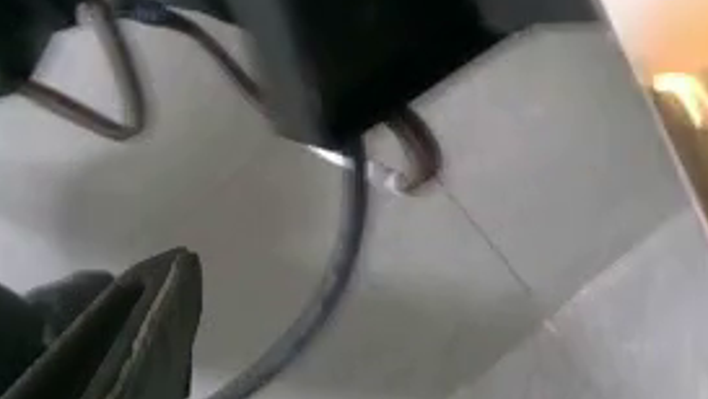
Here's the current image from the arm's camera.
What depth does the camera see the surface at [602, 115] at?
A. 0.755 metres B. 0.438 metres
A
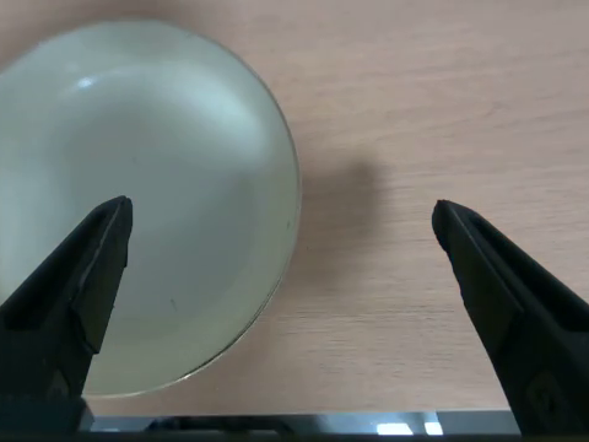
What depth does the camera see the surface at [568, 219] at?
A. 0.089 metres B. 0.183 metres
B
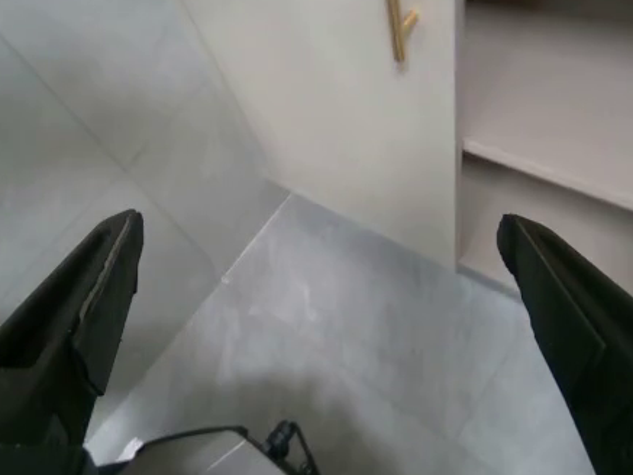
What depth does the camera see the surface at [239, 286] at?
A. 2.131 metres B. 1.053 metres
B
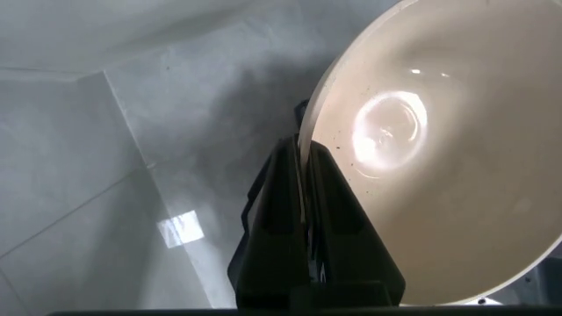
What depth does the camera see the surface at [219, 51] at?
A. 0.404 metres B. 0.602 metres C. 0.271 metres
B
